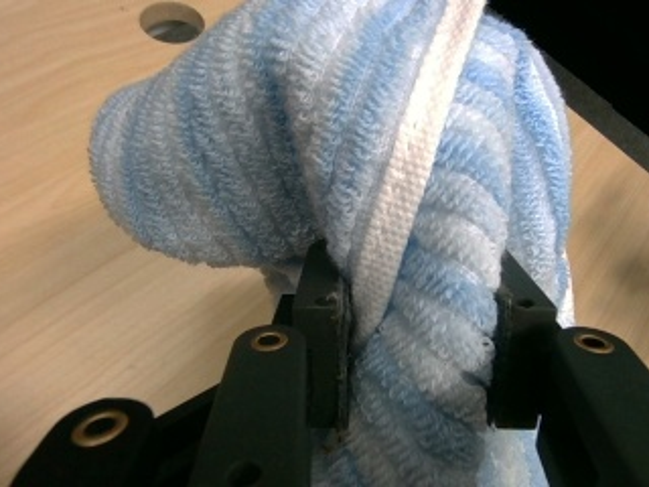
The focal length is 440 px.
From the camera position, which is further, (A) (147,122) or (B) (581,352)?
(A) (147,122)

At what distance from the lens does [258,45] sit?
8.8 cm

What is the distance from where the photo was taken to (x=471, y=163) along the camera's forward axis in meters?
0.077

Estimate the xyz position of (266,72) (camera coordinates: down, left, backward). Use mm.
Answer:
(-34, 11, -88)

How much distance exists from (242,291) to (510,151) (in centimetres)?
22.2

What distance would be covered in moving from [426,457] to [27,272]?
27.0 cm

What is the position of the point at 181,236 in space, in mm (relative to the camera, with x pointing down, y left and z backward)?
(-2, 37, -120)

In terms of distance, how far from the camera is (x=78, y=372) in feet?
0.816

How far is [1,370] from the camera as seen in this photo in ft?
0.801

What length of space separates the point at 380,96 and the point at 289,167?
1.06 inches

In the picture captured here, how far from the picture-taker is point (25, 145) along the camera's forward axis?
0.301m

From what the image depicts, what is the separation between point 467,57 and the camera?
79 mm

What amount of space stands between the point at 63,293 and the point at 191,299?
0.070 meters

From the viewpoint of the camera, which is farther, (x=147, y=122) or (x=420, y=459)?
(x=147, y=122)

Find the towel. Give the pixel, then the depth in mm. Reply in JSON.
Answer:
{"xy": [382, 183], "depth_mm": 76}

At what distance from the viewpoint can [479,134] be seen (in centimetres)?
7.7

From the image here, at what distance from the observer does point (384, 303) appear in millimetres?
80

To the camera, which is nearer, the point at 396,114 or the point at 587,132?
the point at 396,114
